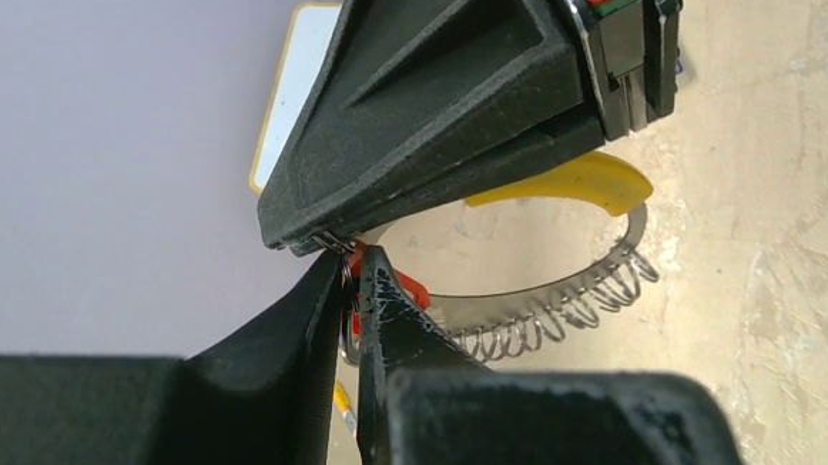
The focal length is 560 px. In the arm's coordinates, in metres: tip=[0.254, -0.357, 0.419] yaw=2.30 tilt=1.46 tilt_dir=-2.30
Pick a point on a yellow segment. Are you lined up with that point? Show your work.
Yellow segment: at (597, 177)
Going straight down, the gripper lands at: (762, 421)
Error right in the picture ~ 0.056 m (measured parallel to the ground, though from here the point appears left of the landing spot)
Error up in the picture ~ 0.018 m
Picture right, in the arm's axes = (cos(yaw), sin(yaw)) = (cos(2.30), sin(2.30)) = (-0.666, 0.746)
Picture up, in the arm's axes = (-sin(yaw), cos(yaw)) = (-0.746, -0.666)
Move = error right * picture right + error up * picture up = 0.056 * (-0.666, 0.746) + 0.018 * (-0.746, -0.666) = (-0.051, 0.030) m
Target = tip + move = (0.254, -0.357) + (-0.051, 0.030) = (0.203, -0.327) m
Distance to move = sqrt((-0.051)**2 + 0.030**2) = 0.059 m
Lined up (within 0.02 m)? 0.059 >= 0.02, so no
